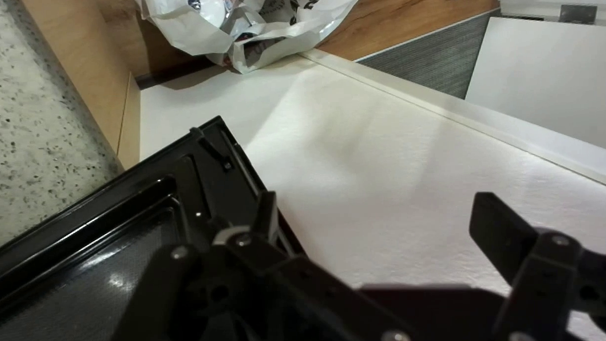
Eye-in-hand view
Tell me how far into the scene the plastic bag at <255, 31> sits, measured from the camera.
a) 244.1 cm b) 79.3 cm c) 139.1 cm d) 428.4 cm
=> b
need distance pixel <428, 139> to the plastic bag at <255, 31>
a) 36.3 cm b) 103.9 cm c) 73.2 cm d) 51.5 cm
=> d
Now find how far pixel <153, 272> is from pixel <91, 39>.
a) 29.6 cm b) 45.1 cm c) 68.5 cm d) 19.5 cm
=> c
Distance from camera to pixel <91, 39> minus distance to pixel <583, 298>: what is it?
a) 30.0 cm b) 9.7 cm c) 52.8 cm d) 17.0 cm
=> c
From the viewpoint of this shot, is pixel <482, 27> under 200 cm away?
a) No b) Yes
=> b
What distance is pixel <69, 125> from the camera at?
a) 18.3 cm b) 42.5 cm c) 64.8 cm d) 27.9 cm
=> d
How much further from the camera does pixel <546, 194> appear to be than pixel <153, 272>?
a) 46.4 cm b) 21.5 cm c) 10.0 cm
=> b
